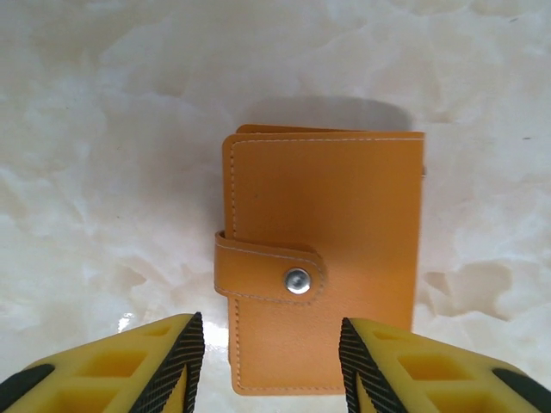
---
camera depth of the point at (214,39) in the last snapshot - 13 centimetres
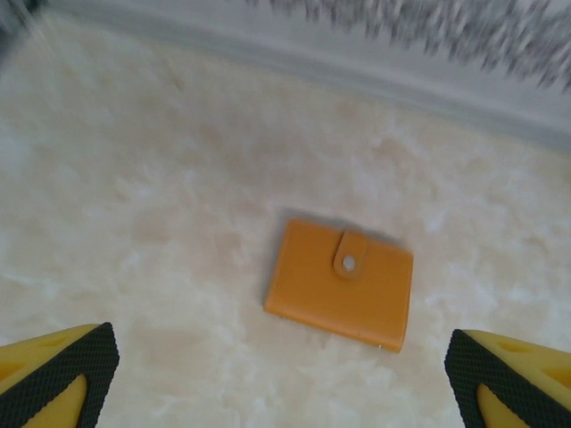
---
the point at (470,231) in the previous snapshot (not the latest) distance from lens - 15 centimetres
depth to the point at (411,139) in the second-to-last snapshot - 12 centimetres
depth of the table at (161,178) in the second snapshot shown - 29 centimetres
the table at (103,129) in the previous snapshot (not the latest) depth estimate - 13 centimetres
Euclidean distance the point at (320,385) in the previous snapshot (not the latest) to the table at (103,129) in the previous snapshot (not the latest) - 14 centimetres
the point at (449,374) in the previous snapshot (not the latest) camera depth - 7 centimetres
